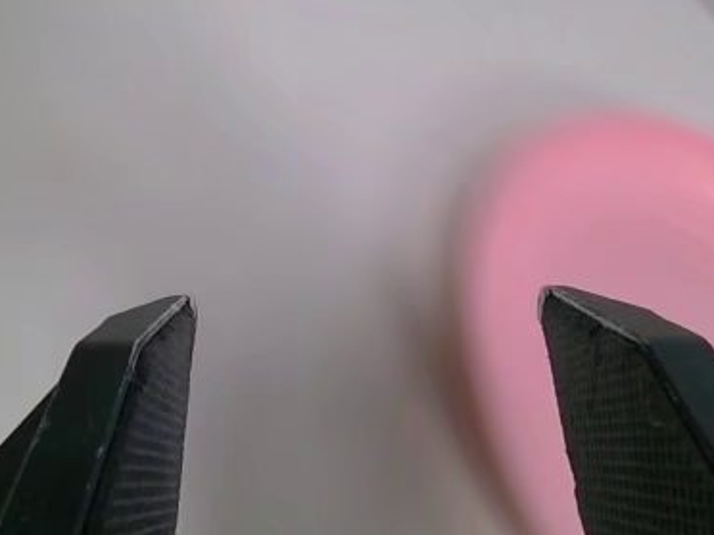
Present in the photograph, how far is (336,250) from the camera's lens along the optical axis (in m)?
0.22

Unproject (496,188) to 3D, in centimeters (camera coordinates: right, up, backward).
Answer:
(4.4, 2.5, -24.6)

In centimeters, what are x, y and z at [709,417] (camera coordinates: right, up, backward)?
(3.1, -1.3, -7.0)

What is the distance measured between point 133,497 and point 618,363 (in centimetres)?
5.2

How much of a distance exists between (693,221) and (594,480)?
9.70 inches

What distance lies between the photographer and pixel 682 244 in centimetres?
30.0

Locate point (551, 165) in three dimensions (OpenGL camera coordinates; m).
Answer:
(0.066, 0.035, -0.267)

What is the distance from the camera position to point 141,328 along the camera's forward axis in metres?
0.08

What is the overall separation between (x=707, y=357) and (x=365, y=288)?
0.14 meters

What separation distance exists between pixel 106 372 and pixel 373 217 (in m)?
0.17

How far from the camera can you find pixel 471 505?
193mm

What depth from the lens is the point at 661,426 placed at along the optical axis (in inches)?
2.90

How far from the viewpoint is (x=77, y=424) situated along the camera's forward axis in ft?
0.22

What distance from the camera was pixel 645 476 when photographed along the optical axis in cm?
7.6

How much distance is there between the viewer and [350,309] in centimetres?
21.1

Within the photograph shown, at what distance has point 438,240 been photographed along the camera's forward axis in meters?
0.24
